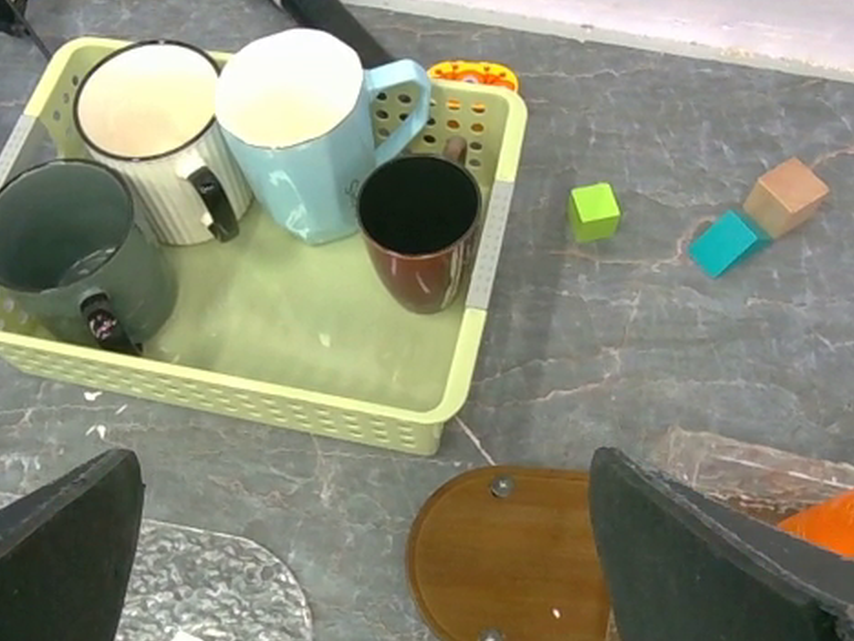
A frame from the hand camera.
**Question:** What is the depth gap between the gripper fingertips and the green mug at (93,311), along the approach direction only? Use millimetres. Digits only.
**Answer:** 206

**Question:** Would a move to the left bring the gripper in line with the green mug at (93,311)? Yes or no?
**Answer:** yes

